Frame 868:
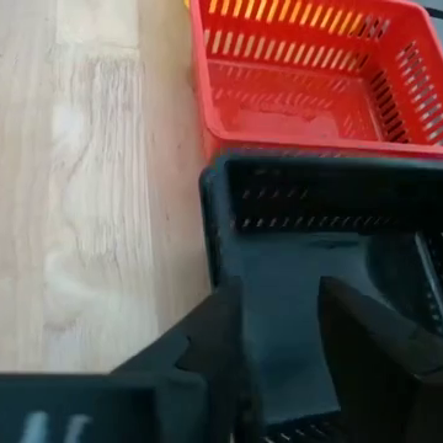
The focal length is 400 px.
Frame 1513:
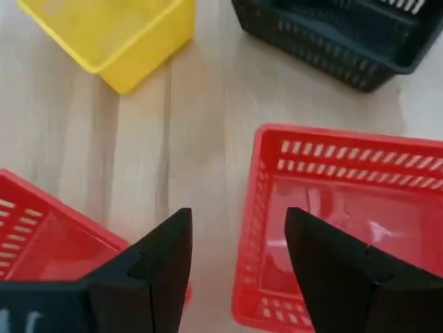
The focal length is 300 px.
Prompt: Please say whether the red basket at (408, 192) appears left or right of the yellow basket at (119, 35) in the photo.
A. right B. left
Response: A.

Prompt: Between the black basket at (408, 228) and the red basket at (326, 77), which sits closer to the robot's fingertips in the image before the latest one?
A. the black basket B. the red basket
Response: A.

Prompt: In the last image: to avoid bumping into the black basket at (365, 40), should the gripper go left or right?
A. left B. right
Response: A.

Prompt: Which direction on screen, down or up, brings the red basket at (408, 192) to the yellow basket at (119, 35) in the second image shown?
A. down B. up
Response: B.

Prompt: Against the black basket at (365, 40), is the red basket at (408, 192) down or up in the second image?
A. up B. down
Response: B.

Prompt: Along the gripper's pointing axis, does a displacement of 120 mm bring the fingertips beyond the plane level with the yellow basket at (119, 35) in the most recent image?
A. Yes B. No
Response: B.

